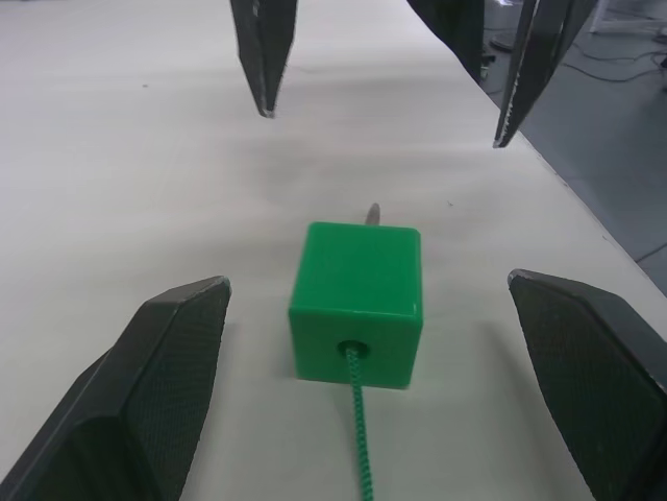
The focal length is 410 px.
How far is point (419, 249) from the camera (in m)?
0.099
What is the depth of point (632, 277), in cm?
12.7
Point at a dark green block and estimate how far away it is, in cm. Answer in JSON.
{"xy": [359, 297], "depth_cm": 8.7}
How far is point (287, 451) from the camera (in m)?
0.090
